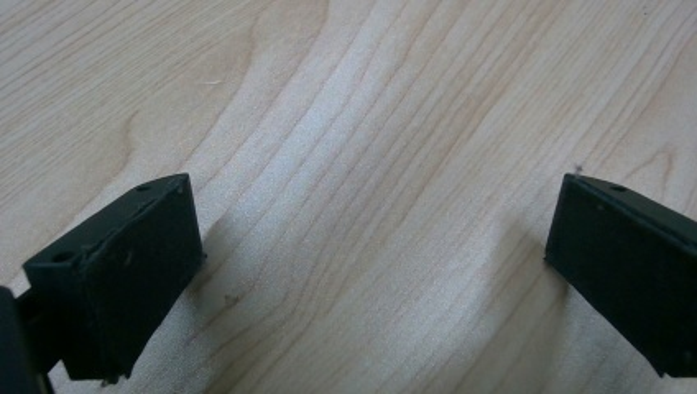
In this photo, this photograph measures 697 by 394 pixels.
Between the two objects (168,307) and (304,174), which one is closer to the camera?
(168,307)

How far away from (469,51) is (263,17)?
72 mm

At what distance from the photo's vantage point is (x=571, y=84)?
115 millimetres

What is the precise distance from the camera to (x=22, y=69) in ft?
0.373

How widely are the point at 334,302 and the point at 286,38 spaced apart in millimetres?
88

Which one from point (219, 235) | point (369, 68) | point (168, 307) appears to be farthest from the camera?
point (369, 68)

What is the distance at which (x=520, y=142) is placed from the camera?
0.351ft

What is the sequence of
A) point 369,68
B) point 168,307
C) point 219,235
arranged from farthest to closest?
point 369,68
point 219,235
point 168,307

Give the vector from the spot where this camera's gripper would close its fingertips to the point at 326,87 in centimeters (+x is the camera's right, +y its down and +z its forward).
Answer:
(-1.7, -3.7, 0.2)

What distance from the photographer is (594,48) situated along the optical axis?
12.1 centimetres

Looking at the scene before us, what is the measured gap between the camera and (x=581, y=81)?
11.6 cm

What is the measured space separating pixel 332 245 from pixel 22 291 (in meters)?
0.078

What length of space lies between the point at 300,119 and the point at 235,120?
1.9cm

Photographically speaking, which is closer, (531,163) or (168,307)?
(168,307)

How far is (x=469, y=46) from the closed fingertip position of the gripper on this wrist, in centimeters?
6.2

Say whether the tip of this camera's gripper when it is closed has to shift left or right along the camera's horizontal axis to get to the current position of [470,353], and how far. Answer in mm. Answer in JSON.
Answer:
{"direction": "right", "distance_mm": 19}

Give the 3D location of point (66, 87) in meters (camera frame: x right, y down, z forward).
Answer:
(-0.089, -0.035, 0.112)

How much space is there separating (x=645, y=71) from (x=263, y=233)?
134 millimetres

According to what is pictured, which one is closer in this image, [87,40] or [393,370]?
[393,370]

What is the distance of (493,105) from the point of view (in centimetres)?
11.2

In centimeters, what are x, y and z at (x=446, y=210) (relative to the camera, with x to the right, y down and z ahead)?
(2.7, 0.4, 9.8)

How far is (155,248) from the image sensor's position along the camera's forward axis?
0.218 feet

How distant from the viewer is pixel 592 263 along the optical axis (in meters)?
0.073

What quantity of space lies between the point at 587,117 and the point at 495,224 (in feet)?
0.162

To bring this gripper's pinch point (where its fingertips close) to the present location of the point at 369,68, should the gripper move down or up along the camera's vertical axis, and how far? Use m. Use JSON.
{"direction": "up", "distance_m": 0.044}

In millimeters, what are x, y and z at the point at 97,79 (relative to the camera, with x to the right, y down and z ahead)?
(-80, -38, 113)

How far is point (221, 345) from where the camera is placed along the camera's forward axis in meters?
0.085
